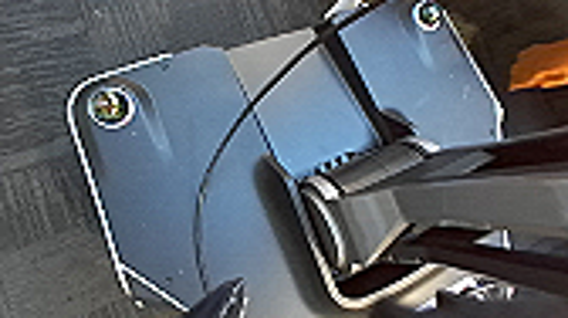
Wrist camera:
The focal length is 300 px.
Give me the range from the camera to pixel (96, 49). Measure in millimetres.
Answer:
approximately 631 millimetres
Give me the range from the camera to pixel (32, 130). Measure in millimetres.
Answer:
approximately 587 millimetres
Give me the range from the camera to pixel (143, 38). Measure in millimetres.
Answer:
approximately 663 millimetres
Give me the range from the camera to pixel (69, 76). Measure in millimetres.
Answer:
approximately 612 millimetres
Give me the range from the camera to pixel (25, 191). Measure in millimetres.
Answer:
approximately 583 millimetres
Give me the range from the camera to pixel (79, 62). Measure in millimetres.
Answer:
approximately 620 millimetres
